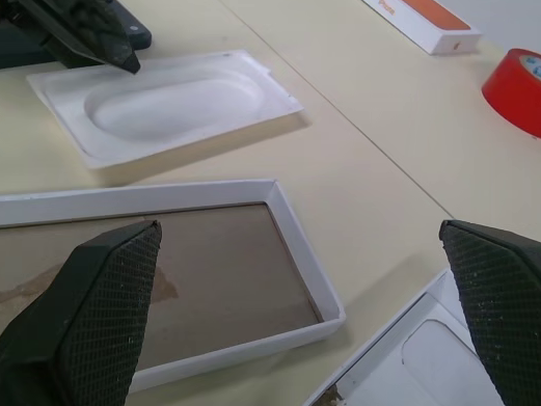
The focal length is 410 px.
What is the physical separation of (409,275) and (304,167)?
10.2 centimetres

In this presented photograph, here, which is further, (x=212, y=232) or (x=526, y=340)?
(x=212, y=232)

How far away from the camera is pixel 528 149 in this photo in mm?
421

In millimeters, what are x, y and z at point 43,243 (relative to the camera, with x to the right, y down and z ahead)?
(-108, 19, 194)

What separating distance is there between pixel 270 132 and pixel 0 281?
0.202m

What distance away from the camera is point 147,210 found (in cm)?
22.2

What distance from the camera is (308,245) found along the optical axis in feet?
0.746

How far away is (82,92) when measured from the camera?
0.260 meters

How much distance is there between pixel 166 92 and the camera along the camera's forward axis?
0.301 meters

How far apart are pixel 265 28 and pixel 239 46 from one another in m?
0.057

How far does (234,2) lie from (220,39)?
9.1cm

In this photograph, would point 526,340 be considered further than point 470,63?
No

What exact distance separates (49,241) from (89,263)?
0.147 m

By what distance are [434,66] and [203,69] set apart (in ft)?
0.983

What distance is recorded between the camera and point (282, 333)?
0.597 ft

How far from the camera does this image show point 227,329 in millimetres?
194

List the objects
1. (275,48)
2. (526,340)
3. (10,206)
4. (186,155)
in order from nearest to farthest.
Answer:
(526,340)
(10,206)
(186,155)
(275,48)

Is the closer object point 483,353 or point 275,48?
point 483,353

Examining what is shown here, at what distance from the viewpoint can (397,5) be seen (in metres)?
0.524

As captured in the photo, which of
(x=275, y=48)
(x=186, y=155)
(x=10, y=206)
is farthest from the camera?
(x=275, y=48)

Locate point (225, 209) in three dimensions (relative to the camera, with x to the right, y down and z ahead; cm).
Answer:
(-2.6, 0.4, 24.4)

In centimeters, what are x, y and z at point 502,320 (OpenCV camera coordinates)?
(4.4, 2.2, 7.7)

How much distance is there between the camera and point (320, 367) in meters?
0.197
